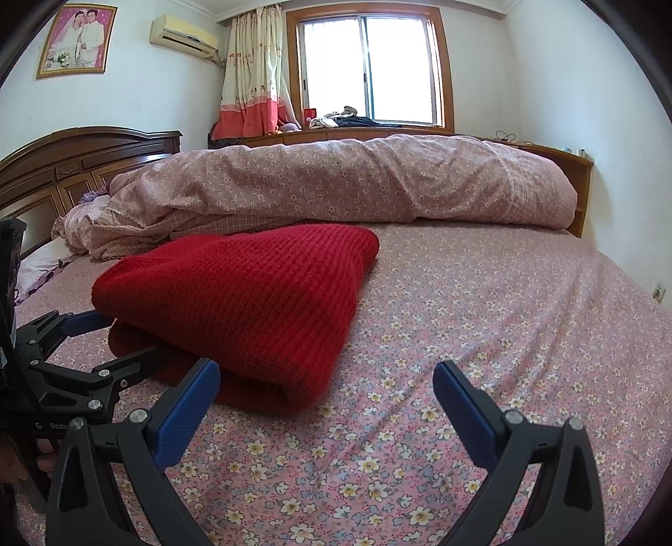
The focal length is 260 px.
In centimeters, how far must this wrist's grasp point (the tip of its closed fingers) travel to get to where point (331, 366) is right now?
2.0

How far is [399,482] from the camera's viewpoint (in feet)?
0.344

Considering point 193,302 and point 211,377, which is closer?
point 211,377

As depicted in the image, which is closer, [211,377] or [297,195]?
[211,377]

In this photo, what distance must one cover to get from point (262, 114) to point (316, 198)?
2.108 m

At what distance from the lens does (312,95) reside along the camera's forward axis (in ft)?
6.948

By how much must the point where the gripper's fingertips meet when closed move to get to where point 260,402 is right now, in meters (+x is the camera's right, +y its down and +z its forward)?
(-0.042, 0.036, 0.019)

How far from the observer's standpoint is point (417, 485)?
101 mm

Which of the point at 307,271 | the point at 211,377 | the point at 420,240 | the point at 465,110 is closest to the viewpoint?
the point at 211,377

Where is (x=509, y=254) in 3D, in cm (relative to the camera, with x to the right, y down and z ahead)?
(28.9, -5.2, 32.6)

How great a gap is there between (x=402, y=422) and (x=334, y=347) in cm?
6.5

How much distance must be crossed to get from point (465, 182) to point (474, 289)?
27.5cm

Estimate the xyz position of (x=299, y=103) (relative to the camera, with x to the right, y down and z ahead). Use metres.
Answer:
(-0.255, -1.838, 2.080)

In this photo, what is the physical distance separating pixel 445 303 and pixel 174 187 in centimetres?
53.9

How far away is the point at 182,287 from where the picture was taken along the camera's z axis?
5.82 inches

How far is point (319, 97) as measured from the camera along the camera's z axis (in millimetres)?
2118

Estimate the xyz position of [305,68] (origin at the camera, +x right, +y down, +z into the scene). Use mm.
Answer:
(-204, -2271, 1947)

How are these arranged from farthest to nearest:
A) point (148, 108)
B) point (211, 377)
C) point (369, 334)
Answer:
1. point (148, 108)
2. point (369, 334)
3. point (211, 377)

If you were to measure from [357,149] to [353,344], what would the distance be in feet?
1.230

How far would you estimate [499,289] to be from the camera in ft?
0.828

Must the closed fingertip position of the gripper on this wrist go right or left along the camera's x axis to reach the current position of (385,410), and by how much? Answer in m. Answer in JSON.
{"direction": "right", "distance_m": 0.038}

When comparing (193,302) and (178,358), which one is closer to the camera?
(193,302)

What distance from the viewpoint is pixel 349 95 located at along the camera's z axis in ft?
6.719

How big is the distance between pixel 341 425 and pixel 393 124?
2540 millimetres

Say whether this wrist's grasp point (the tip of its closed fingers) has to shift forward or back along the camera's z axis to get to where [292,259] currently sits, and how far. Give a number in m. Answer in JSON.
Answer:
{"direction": "forward", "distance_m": 0.042}

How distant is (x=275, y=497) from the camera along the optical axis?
0.103 meters

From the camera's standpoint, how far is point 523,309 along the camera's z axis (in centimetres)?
21.5
